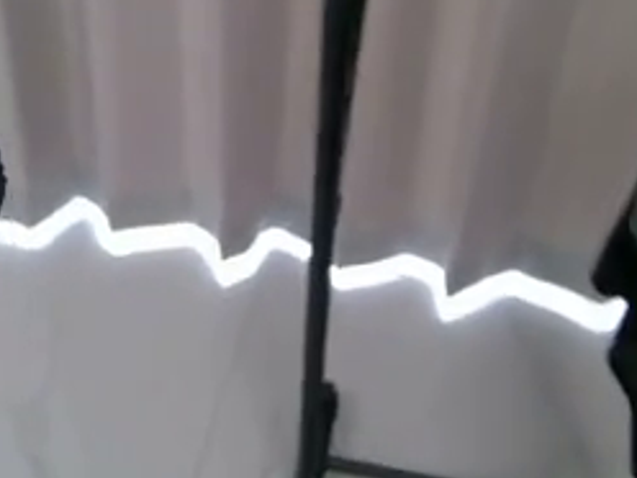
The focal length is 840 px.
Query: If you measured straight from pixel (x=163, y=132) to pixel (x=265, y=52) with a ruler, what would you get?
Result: I'd say 0.8 ft.
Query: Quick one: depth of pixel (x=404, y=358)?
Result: Maybe 4.2 ft.
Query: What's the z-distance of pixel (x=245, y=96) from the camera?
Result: About 4.2 ft from the camera.
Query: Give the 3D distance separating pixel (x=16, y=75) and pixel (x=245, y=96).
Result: Approximately 1.2 ft.
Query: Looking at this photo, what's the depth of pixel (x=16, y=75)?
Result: I'd say 4.2 ft.
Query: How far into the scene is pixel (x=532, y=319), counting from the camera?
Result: That's 4.4 ft.
